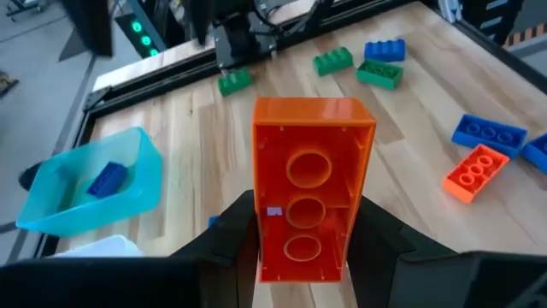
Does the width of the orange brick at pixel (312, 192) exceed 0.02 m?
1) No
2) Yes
2) Yes
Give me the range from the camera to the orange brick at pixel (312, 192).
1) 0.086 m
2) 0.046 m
1) 0.086 m
